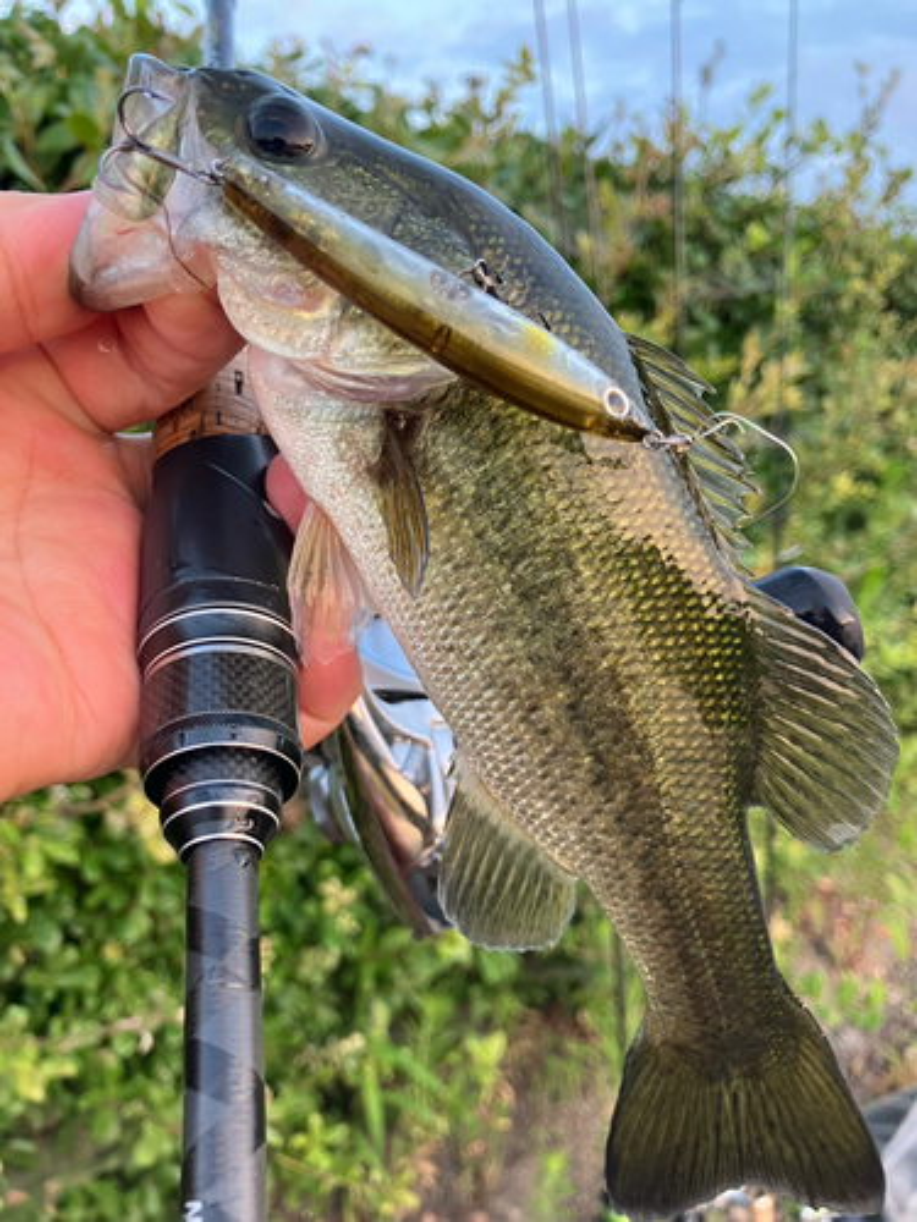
> the treble hook at 712,431, width
Around 0.6 in.
> Can you estimate how long the treble hook at 712,431 is?
Around 1.0 in.
